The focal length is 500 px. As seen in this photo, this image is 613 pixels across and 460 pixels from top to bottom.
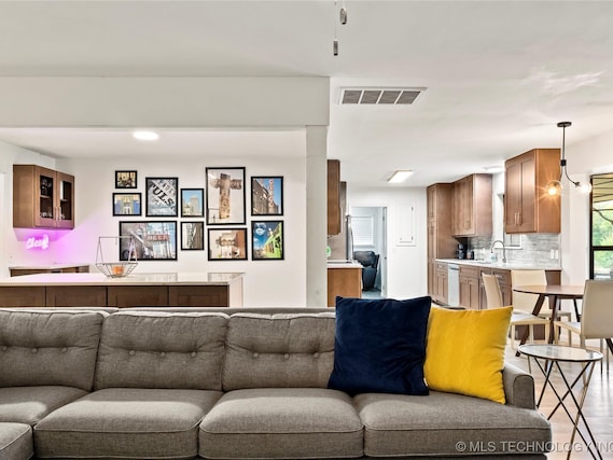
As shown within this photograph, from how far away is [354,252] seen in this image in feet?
44.3

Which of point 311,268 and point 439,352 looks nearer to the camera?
point 439,352

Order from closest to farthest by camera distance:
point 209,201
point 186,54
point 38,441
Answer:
1. point 38,441
2. point 186,54
3. point 209,201

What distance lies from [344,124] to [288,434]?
3498 mm

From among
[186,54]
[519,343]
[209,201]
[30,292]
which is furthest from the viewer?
[209,201]

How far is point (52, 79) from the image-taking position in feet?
12.3

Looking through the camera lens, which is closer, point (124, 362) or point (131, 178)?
point (124, 362)

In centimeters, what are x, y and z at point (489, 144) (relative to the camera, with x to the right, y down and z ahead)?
(222, -103, 604)

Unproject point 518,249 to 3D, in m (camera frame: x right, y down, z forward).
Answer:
(3.22, 0.29, 7.57)

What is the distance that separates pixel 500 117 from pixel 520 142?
53.0 inches

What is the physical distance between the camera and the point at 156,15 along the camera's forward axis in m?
2.71

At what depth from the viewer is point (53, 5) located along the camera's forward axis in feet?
8.58

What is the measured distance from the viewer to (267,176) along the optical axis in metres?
7.04

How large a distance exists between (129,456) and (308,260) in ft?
6.50

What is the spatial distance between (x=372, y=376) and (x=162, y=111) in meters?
2.49

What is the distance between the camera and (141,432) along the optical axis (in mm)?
2078

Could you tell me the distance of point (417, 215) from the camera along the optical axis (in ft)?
34.5

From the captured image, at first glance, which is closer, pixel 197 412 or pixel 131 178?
pixel 197 412

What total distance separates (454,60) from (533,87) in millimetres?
967

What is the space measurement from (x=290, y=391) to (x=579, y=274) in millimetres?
4795

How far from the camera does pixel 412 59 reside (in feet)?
10.8

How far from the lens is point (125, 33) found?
2.96 m

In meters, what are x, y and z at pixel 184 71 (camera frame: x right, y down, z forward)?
(-0.88, -1.14, 3.61)
